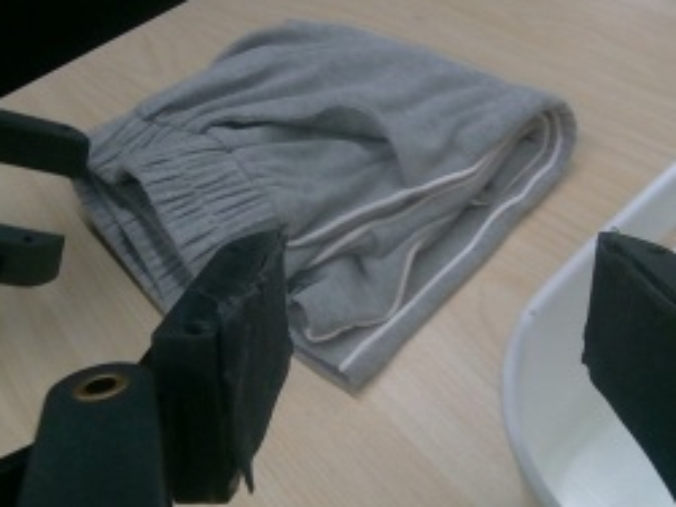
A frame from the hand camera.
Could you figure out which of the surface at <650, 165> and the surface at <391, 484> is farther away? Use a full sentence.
Out of the surface at <650, 165> and the surface at <391, 484>, the one further from the camera is the surface at <650, 165>.
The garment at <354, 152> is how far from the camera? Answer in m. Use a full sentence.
The distance from the camera to the garment at <354, 152> is 0.270 m.
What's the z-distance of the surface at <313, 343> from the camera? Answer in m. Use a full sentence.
From the lens, the surface at <313, 343> is about 0.236 m away.
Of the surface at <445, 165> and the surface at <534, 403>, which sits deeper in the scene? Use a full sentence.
Of the surface at <445, 165> and the surface at <534, 403>, the one with the larger depth is the surface at <445, 165>.
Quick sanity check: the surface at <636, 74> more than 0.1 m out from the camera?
yes
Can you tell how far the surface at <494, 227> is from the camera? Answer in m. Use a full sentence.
Seen from the camera, the surface at <494, 227> lies at a depth of 0.258 m.
